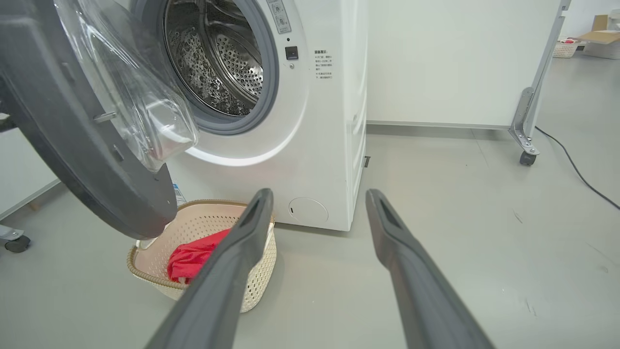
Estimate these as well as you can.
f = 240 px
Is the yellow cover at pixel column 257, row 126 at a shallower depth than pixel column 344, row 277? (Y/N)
no yellow cover visible
